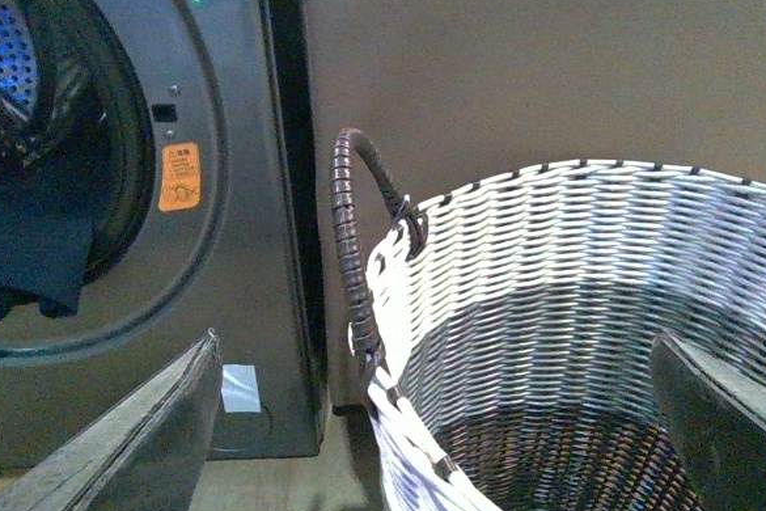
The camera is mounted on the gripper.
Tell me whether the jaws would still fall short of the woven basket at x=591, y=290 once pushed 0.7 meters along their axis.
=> no
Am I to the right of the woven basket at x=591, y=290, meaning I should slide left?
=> no
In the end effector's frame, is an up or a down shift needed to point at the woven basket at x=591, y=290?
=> down
